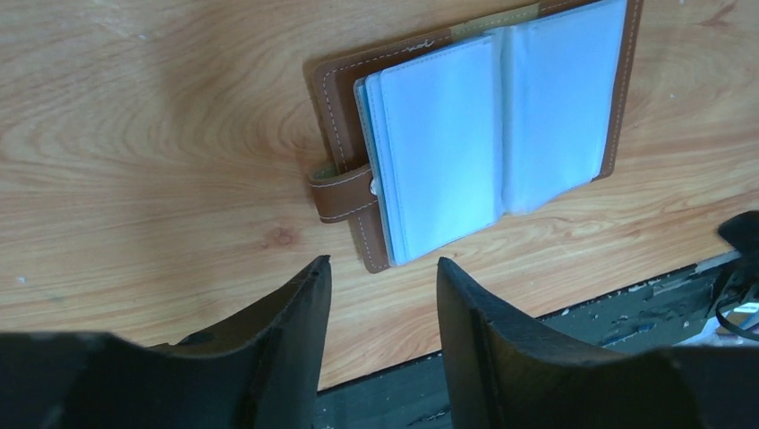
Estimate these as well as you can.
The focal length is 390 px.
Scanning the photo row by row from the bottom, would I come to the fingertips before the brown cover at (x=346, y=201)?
yes
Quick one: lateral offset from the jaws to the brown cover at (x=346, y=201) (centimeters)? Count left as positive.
1.5
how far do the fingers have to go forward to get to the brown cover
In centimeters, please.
2.6
